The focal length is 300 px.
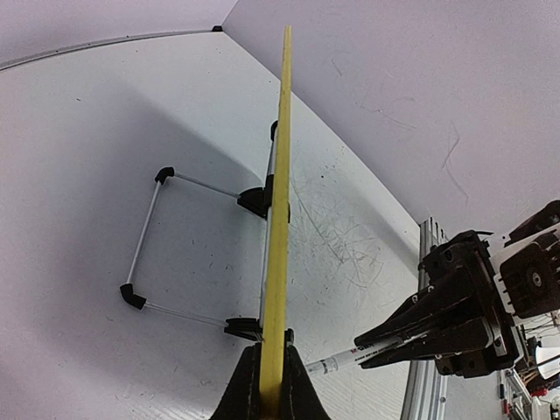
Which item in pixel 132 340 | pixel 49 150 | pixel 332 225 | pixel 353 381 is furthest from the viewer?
pixel 332 225

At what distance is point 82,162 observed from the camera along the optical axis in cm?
26.6

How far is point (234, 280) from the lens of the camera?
0.31 m

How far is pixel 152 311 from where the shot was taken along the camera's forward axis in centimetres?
23.6

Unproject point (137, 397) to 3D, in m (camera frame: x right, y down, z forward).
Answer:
(-0.106, 0.153, 0.185)

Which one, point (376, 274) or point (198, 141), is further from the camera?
point (376, 274)

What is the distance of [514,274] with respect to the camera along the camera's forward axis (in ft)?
0.39

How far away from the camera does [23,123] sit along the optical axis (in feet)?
0.78

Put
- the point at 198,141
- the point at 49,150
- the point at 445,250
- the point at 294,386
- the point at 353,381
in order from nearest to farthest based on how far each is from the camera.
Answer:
1. the point at 294,386
2. the point at 445,250
3. the point at 49,150
4. the point at 353,381
5. the point at 198,141

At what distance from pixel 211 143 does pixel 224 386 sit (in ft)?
0.99

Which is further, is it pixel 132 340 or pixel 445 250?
pixel 132 340

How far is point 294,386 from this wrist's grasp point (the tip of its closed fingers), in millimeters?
28

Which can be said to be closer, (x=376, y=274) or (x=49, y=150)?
(x=49, y=150)

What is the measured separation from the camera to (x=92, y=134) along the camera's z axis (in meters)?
0.29

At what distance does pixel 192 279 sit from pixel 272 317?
21.6 cm

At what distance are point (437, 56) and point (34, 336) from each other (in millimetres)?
776

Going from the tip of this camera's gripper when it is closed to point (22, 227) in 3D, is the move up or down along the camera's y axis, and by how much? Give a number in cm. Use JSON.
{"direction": "up", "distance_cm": 3.2}

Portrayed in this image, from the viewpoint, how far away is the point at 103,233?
245 millimetres

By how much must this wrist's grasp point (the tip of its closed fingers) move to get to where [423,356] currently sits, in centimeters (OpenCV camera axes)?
(9.5, 4.4, 6.0)

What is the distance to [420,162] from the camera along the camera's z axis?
651 mm

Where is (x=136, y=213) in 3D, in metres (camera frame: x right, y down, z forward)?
(-0.136, 0.009, 0.278)

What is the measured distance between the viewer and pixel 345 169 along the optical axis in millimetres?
601

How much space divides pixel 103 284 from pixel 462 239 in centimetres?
28.1

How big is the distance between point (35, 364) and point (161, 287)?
13.4cm

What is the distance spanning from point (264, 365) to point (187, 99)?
42.8 centimetres

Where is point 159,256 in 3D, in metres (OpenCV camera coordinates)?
(-0.108, 0.050, 0.269)

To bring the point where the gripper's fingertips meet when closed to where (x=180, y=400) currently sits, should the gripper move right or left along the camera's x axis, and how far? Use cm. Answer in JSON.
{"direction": "left", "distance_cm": 7.7}
